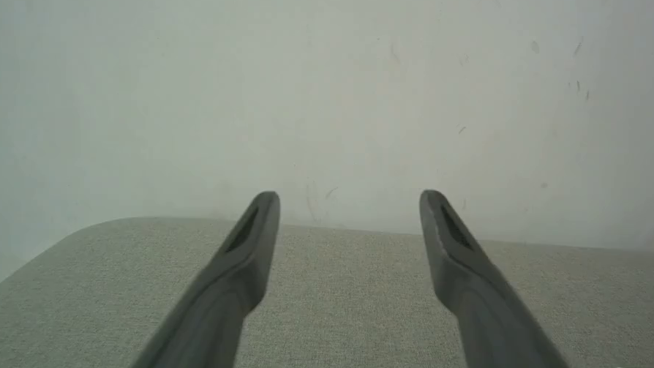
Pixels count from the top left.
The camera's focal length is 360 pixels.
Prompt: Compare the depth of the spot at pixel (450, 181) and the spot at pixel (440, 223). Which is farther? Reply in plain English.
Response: Of the spot at pixel (450, 181) and the spot at pixel (440, 223), the more remote from the camera is the spot at pixel (450, 181).

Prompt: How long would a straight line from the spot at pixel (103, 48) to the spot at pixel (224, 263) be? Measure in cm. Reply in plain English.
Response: As the crow flies, the spot at pixel (103, 48) to the spot at pixel (224, 263) is 59.5 cm.

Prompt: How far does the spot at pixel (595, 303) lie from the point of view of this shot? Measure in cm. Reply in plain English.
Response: The spot at pixel (595, 303) lies at roughly 34.3 cm from the camera.

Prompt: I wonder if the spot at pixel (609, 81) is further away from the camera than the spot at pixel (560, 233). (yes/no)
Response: no

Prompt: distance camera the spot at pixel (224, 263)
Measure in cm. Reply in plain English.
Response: The z-distance from the camera to the spot at pixel (224, 263) is 8.1 cm.

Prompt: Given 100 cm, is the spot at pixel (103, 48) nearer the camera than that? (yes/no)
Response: yes

